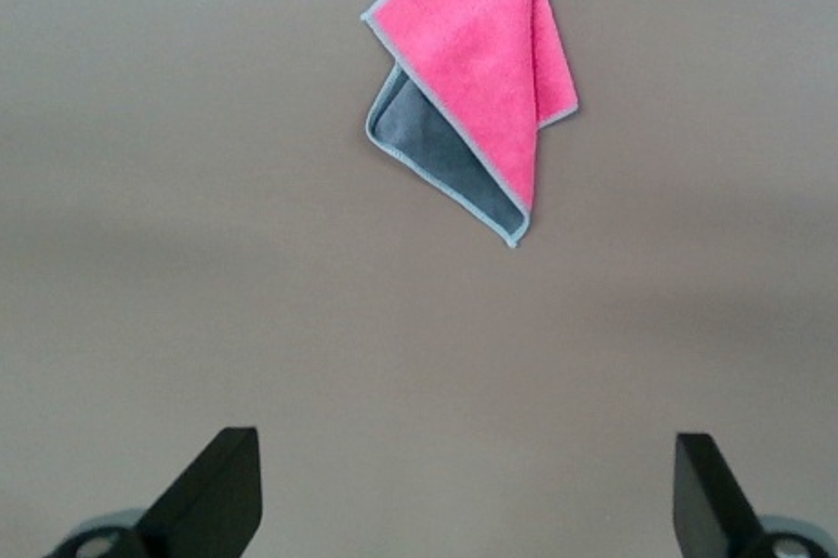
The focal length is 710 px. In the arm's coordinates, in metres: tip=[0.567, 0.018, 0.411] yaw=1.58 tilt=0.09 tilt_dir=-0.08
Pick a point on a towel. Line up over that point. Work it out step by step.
Towel: at (472, 88)
Going straight down, the gripper lands at: (504, 164)
Offset right in the picture ≈ -0.023 m
Offset up in the picture ≈ 0.059 m
Picture right, in the arm's axes = (cos(yaw), sin(yaw)) = (cos(1.58), sin(1.58)) = (-0.009, 1.000)
Picture up, in the arm's axes = (-sin(yaw), cos(yaw)) = (-1.000, -0.009)
Move = offset right × picture right + offset up × picture up = -0.023 × (-0.009, 1.000) + 0.059 × (-1.000, -0.009) = (-0.059, -0.024) m
Goal = tip + move = (0.567, 0.018) + (-0.059, -0.024) = (0.508, -0.006) m
Length of the move = √((-0.059)² + (-0.024)²) = 0.064 m
Lined up before the move (within 0.02 m)? 0.064 ≥ 0.02, so no
